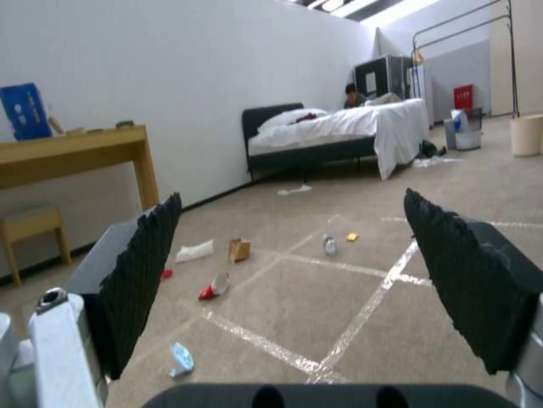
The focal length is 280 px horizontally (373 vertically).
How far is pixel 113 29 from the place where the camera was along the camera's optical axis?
2.771m

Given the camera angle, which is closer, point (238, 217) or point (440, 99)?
point (238, 217)

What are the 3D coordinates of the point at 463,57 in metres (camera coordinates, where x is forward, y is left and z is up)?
(5.803, -4.065, 2.354)

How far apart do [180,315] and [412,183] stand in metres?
2.013

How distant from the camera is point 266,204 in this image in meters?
2.795

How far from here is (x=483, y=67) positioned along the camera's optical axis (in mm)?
5627

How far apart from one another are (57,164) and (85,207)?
0.389 metres

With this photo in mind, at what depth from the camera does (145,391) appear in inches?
33.75

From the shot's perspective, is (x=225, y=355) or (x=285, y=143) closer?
(x=225, y=355)

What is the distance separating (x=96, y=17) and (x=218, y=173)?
175.6 cm

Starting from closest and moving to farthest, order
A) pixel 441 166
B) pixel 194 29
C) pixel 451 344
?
1. pixel 451 344
2. pixel 441 166
3. pixel 194 29

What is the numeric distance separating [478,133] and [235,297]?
321.6cm

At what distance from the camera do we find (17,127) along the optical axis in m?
1.985

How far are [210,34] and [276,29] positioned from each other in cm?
132.9

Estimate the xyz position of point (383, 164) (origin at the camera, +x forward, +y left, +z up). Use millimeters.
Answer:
(2624, -1065, 291)

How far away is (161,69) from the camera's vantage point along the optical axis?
3.115 m

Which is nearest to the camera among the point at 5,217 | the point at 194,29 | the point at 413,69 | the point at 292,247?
the point at 292,247

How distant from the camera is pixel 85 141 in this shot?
2.225m

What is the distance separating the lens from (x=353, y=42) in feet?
20.475

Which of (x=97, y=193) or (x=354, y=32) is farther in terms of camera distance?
(x=354, y=32)

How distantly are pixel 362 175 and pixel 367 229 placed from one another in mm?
1492

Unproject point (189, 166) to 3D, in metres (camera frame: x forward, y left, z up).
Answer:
(3.340, 1.011, 0.354)

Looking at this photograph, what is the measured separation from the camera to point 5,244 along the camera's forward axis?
202.4 cm
